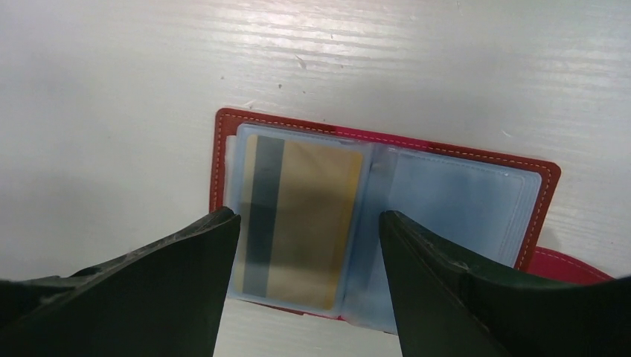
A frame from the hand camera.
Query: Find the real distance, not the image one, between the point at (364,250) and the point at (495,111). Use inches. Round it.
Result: 3
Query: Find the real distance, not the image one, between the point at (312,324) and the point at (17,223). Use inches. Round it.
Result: 7
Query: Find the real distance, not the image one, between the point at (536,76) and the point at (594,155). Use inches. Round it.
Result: 2
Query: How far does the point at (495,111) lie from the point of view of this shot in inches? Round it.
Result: 6
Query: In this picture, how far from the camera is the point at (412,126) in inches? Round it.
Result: 6
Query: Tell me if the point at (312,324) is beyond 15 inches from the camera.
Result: no
